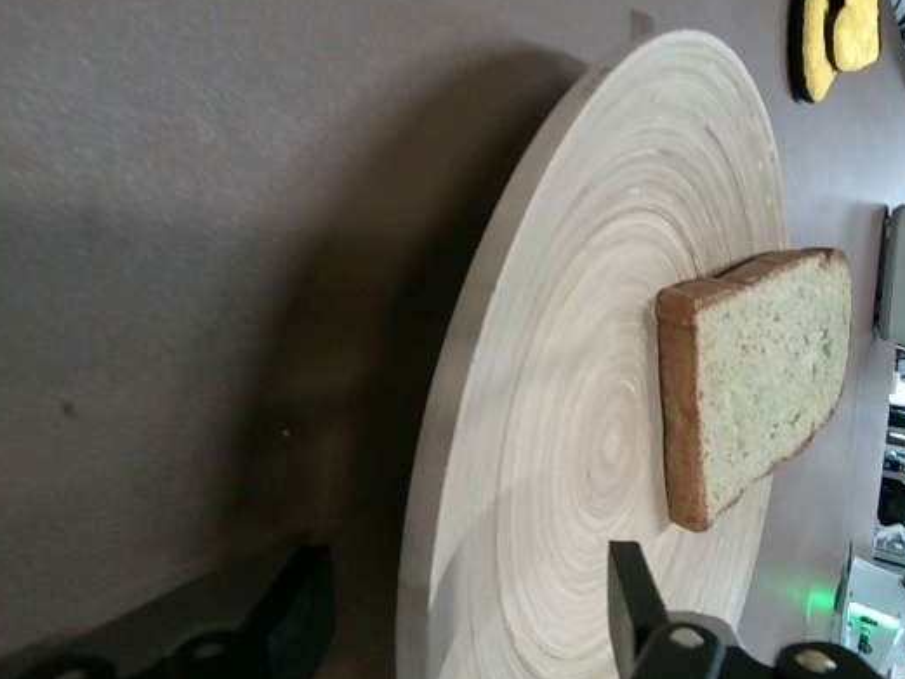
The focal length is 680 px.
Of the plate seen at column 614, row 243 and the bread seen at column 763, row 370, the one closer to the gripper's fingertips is the plate.
